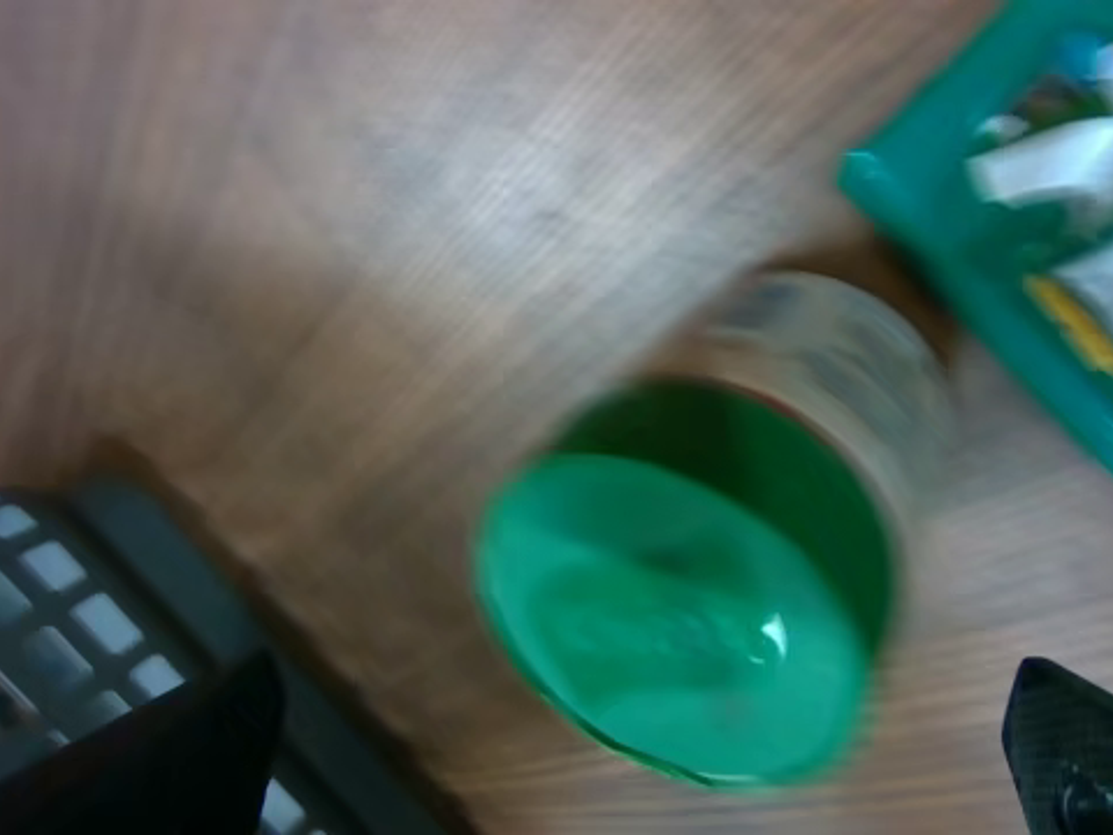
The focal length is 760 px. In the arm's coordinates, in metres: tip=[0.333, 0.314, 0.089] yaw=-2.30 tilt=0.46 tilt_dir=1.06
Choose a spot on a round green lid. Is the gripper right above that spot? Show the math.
Round green lid: at (687, 615)
Spot straight below the gripper: (694, 607)
Gap right in the image ~ -0.001 m
Gap up in the image ~ -0.002 m
Image right, in the arm's axes = (cos(yaw), sin(yaw)) = (cos(-2.30), sin(-2.30)) = (-0.666, -0.746)
Image up, in the arm's axes = (-sin(yaw), cos(yaw)) = (0.746, -0.666)
Move = gap right * image right + gap up * image up = -0.001 * (-0.666, -0.746) + (-0.002) * (0.746, -0.666) = (-0.001, 0.002) m
New position = tip + move = (0.333, 0.314) + (-0.001, 0.002) = (0.332, 0.316) m
Distance to move = sqrt((-0.001)**2 + 0.002**2) = 0.002 m
Lined up (within 0.02 m)? 0.002 < 0.02, so yes
